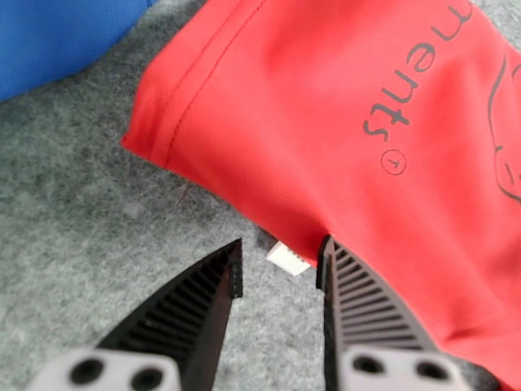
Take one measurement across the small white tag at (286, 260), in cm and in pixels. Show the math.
True size ≈ 1.6 cm
Opposite edges: (272, 248), (301, 272)
Size in the image = √((301 − 272)² + (272 − 248)²) = 38 px
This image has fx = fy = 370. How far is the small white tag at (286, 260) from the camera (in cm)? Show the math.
Depth = focal length × true size / size in the image = 370 × 1.6 / 38 = 15.6 cm
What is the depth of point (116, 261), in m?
0.139
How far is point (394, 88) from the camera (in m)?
0.150
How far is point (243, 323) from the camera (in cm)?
14.5
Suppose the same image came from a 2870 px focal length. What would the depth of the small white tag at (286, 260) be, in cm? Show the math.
Depth = focal length × true size / size in the image = 2870 × 1.6 / 38 = 120.8 cm
